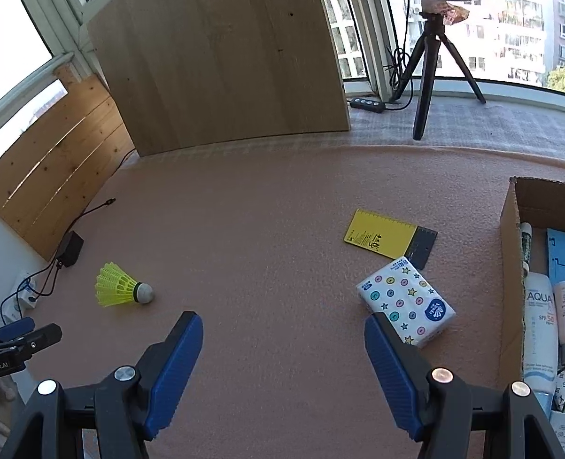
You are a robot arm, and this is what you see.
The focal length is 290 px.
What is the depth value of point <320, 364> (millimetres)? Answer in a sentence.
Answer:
Seen from the camera, point <320, 364> lies at a depth of 234 mm.
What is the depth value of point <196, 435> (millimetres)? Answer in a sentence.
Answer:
Seen from the camera, point <196, 435> lies at a depth of 217 mm.
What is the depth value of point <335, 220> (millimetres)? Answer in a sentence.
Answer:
Seen from the camera, point <335, 220> lies at a depth of 335 mm.
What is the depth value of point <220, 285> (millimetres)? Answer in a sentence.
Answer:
Seen from the camera, point <220, 285> lies at a depth of 328 mm.
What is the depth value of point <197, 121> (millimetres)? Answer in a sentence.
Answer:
Seen from the camera, point <197, 121> lies at a depth of 556 mm.
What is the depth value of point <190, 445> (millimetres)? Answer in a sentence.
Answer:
Seen from the camera, point <190, 445> lies at a depth of 210 mm.
